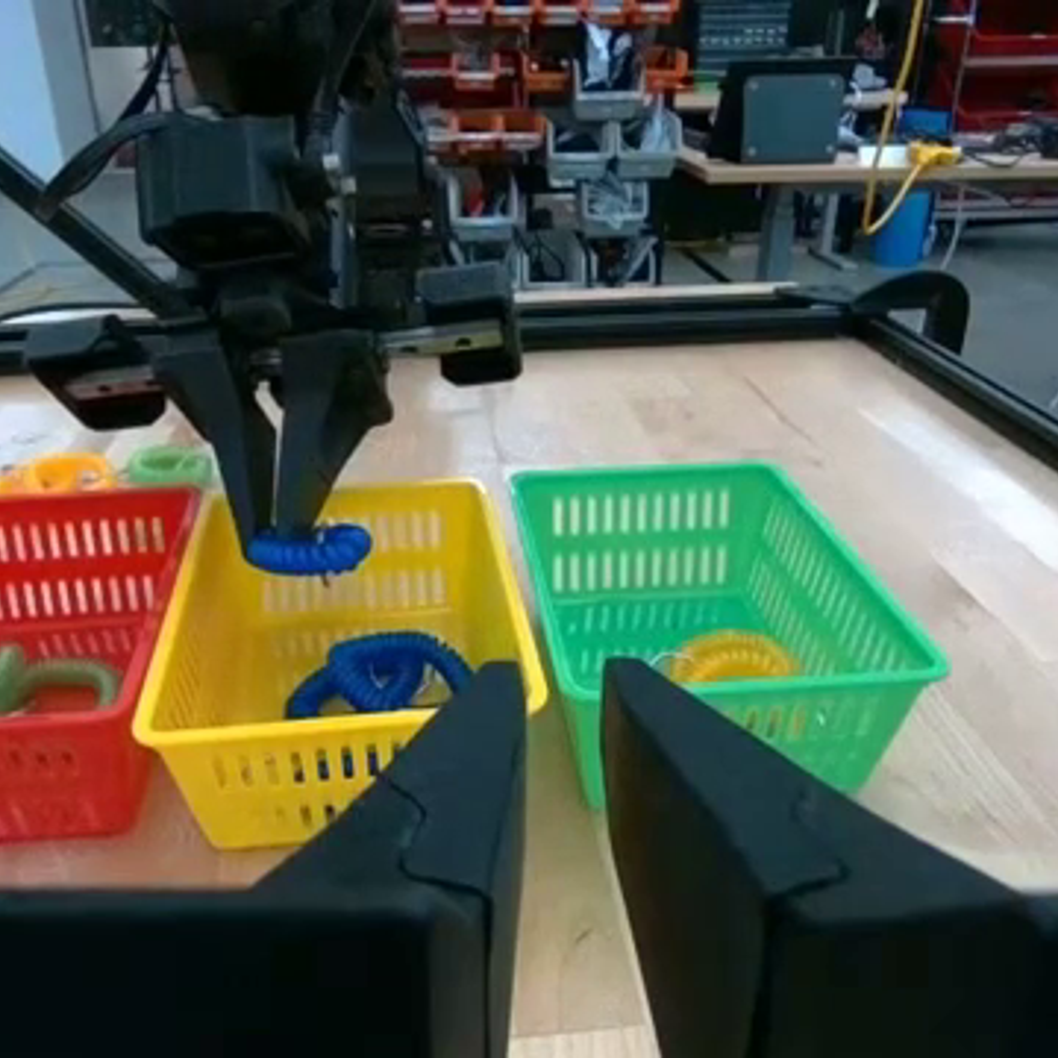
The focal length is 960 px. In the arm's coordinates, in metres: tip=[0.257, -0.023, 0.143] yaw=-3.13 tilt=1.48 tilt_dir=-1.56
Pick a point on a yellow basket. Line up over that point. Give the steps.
Yellow basket: pixel (224, 771)
Going straight down, the gripper lands: below the picture
Error right in the picture ≈ -0.078 m
Error up in the picture ≈ 0.113 m
Picture right, in the arm's axes = (cos(yaw), sin(yaw)) = (cos(-3.13), sin(-3.13)) = (-1.000, -0.012)
Picture up, in the arm's axes = (-sin(yaw), cos(yaw)) = (0.012, -1.000)
Move = error right × picture right + error up × picture up = -0.078 × (-1.000, -0.012) + 0.113 × (0.012, -1.000) = (0.079, -0.112) m
Target = tip + move = (0.257, -0.023) + (0.079, -0.112) = (0.336, -0.135) m
Length of the move = √(0.079² + (-0.112)²) = 0.137 m
Lined up before the move (within 0.02 m)? 0.137 ≥ 0.02, so no
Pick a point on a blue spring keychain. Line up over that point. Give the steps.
Blue spring keychain: pixel (304, 551)
Going straight down, the gripper lands: below the picture
Error right in the picture ≈ -0.066 m
Error up in the picture ≈ 0.190 m
Picture right, in the arm's axes = (cos(yaw), sin(yaw)) = (cos(-3.13), sin(-3.13)) = (-1.000, -0.012)
Picture up, in the arm's axes = (-sin(yaw), cos(yaw)) = (0.012, -1.000)
Move = error right × picture right + error up × picture up = -0.066 × (-1.000, -0.012) + 0.190 × (0.012, -1.000) = (0.068, -0.189) m
Target = tip + move = (0.257, -0.023) + (0.068, -0.189) = (0.325, -0.212) m
Length of the move = √(0.068² + (-0.189)²) = 0.201 m
Lined up before the move (within 0.02 m)? 0.201 ≥ 0.02, so no
